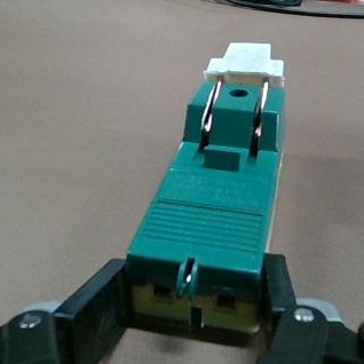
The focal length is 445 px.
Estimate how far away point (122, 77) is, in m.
0.34
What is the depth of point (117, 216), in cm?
19.9
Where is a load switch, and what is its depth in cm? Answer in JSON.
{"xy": [214, 196], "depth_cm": 16.3}
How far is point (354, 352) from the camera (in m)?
0.11
